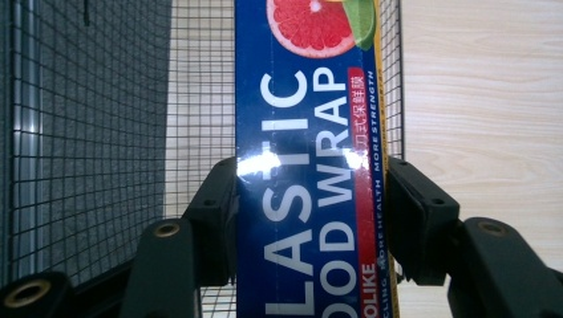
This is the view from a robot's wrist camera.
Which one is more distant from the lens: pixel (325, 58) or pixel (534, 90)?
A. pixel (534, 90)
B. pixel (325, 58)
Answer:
A
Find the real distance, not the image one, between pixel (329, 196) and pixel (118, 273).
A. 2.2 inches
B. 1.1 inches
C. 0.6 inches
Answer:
A
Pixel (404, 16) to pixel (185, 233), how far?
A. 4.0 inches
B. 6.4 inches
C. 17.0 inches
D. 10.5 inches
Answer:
C
